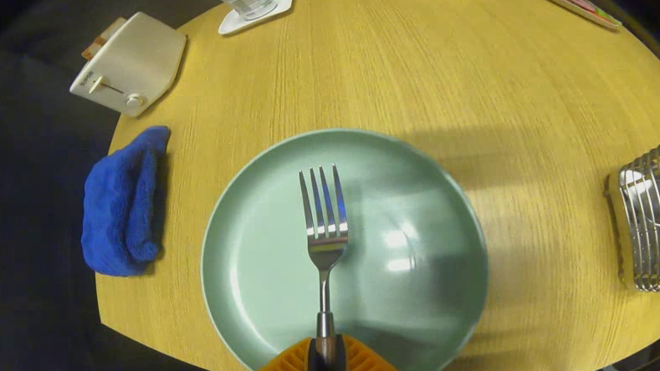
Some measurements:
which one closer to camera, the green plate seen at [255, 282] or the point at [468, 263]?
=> the point at [468, 263]
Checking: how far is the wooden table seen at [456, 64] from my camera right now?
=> 20.5 cm
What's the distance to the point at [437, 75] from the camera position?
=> 20.8 cm
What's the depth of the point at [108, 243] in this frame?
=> 21.2 cm
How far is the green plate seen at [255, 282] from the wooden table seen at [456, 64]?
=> 27.3 cm
